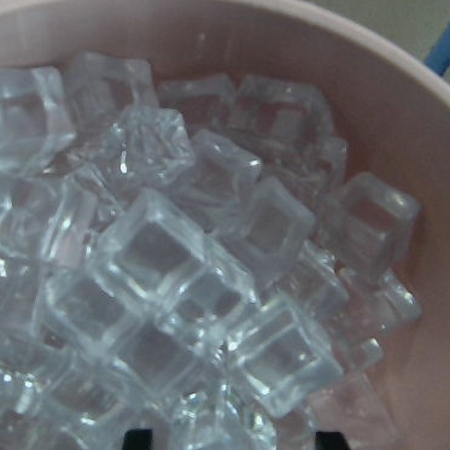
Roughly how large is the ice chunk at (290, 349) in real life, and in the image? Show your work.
True size ≈ 2.9 cm
Edges: (242, 390), (319, 326)
Size in pixels = √((319 - 242)² + (390 - 326)²) = 100 px
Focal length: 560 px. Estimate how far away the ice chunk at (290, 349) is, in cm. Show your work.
Depth = focal length · true size / size in pixels = 560 · 2.9 / 100 = 16.2 cm
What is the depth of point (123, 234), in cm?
15.5
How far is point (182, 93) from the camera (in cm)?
16.7
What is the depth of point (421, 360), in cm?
17.9
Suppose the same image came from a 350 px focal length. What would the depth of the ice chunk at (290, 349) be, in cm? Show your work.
Depth = focal length · true size / size in pixels = 350 · 2.9 / 100 = 10.2 cm
